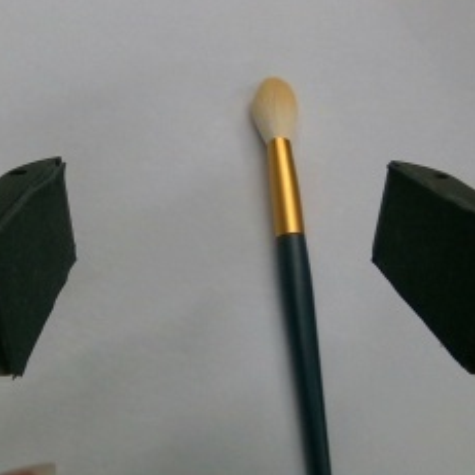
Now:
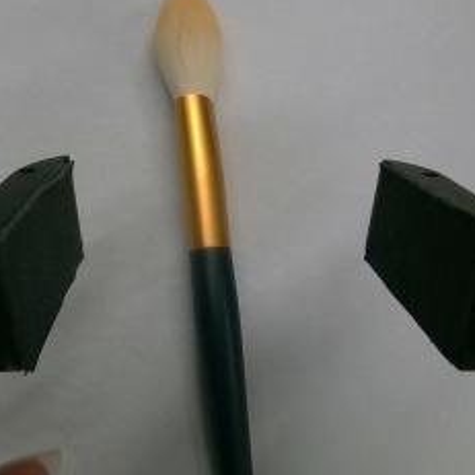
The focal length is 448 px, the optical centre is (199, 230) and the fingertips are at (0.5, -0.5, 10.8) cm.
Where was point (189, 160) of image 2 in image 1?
[278, 178]
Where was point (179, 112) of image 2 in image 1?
[270, 149]
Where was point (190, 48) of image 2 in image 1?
[280, 107]
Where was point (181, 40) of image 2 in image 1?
[275, 102]
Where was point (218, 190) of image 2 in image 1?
[296, 196]
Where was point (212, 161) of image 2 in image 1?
[292, 180]
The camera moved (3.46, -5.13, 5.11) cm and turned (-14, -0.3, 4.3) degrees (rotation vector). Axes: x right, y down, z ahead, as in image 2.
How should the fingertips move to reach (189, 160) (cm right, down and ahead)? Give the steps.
Match in image 1: (278, 178)
Lens distortion: small
Without the rotation = (278, 178) rotated by (14, 0.3, -4.3) degrees = (277, 55)
Shift in y = 55 - 160 = -105 px
Pixels from centre = 55 - 230 = -175 px
Depth = (focal length × move down - pixels from centre × move ahead) / shift = (448 × (-5.13) - (-175) × 5.11) / (-105) = (-2298.24 - (-894.25)) / (-105) = -1403.99 / (-105) = 13.4 cm
Right of the camera = (x - centre x) × depth / focal length = (189 - 199) × 13.4 / 448 = -0.3 cm
Down from the camera = (y - centre y) × depth / focal length = (160 - 230) × 13.4 / 448 = -2.1 cm
Offset = (right, down, depth) - fingertips = (-0.3, -2.1, 13.4) - (0.5, -0.5, 10.8) = (-0.8, -1.6, 2.6) cm
Would the fingertips close on that exact spot? no
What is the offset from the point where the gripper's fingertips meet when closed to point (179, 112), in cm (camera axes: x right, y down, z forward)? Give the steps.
Match in image 1: (270, 149)
Lens distortion: small
Without the rotation = (270, 149) rotated by (14, 0.3, -4.3) degrees = (267, 22)
Shift in y = 22 - 112 = -90 px
Pixels from centre = 22 - 230 = -208 px
Depth = (focal length × move down - pixels from centre × move ahead) / shift = (448 × (-5.13) - (-208) × 5.11) / (-90) = (-2298.24 - (-1062.88)) / (-90) = -1235.36 / (-90) = 13.7 cm
Right of the camera = (x - centre x) × depth / focal length = (179 - 199) × 13.7 / 448 = -0.6 cm
Down from the camera = (y - centre y) × depth / focal length = (112 - 230) × 13.7 / 448 = -3.6 cm
Offset = (right, down, depth) - fingertips = (-0.6, -3.6, 13.7) - (0.5, -0.5, 10.8) = (-1.1, -3.1, 2.9) cm
Would the fingertips close on that exact spot? no
